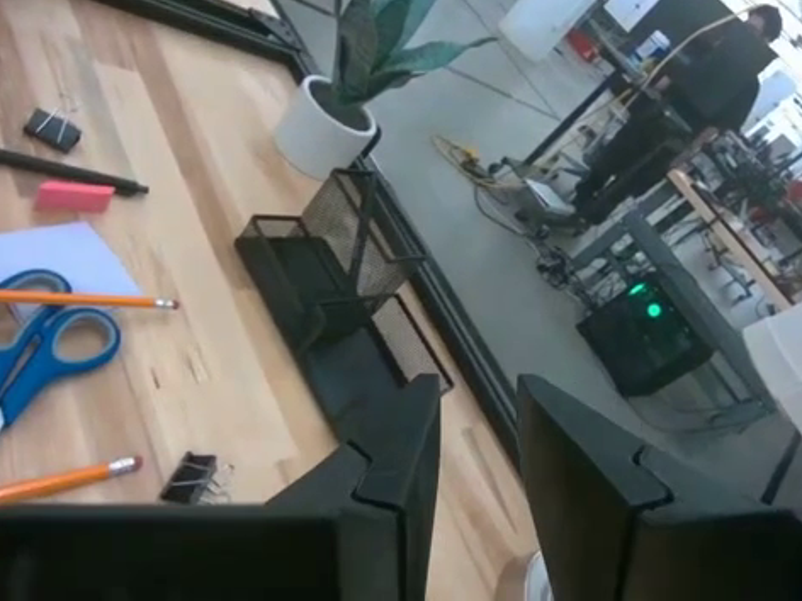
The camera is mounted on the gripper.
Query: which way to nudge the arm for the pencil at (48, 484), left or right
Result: Left
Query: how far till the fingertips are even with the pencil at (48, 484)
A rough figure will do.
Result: About 0.14m
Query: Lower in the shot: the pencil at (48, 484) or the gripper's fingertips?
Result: The pencil at (48, 484)
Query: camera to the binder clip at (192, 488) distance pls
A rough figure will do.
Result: About 0.33m
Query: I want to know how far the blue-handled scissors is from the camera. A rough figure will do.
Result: About 0.30m
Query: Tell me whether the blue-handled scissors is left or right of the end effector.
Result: Left
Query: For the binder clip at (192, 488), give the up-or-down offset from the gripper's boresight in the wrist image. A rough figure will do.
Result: Down: 0.17m
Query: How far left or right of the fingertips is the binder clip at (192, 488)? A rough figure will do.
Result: Left: 0.15m
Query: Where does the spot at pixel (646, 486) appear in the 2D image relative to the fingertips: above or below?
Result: Below
